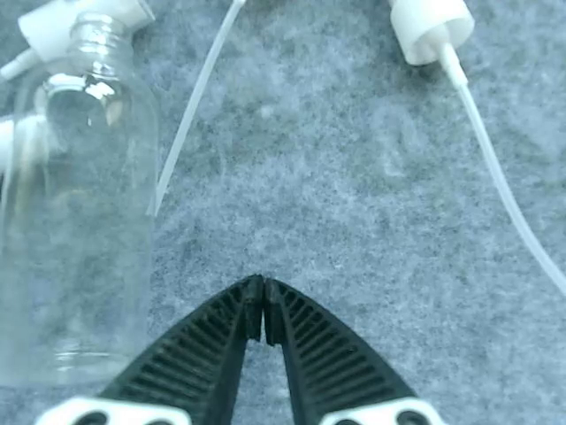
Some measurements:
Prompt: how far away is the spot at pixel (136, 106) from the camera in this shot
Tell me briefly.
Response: Approximately 14.1 centimeters.

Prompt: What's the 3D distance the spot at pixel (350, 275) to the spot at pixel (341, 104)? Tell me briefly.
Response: ~6.0 centimeters

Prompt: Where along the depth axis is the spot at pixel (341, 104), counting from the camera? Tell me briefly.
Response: 14.1 centimeters from the camera.

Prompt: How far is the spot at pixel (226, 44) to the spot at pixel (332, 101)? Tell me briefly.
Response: Just about 4.4 centimeters.

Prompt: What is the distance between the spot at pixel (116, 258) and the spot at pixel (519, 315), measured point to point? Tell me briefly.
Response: Estimated: 13.5 centimeters.

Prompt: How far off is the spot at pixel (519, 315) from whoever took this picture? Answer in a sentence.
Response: That's 12.8 centimeters.

